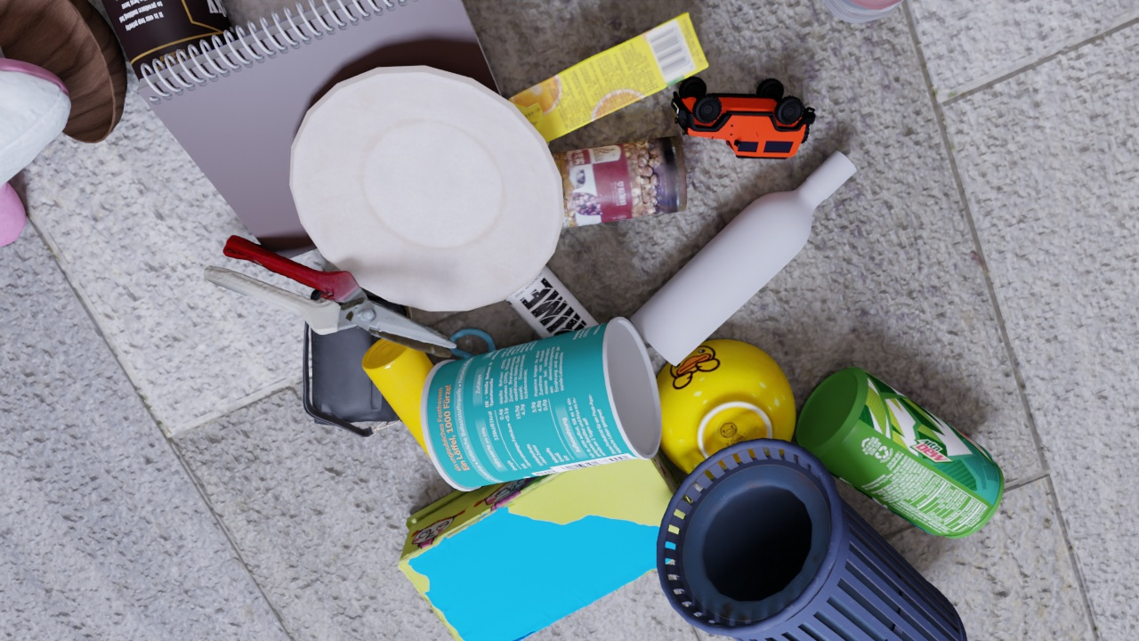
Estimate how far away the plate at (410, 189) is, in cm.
57.0
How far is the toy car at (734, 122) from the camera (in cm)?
58.9
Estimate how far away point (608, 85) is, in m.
0.557
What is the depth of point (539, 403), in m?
0.539
